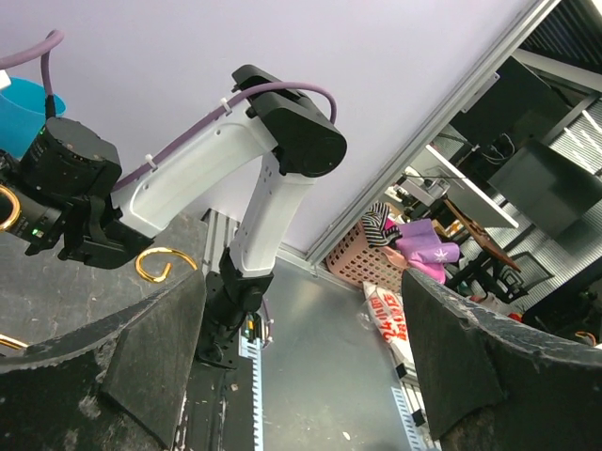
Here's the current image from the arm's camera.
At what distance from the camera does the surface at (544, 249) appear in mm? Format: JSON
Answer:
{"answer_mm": 3959}
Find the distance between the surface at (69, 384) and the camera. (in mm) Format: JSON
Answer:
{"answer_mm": 63}
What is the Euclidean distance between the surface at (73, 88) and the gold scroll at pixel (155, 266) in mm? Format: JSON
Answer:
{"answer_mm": 378}
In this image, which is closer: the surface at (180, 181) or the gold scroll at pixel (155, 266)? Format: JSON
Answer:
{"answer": "surface at (180, 181)"}
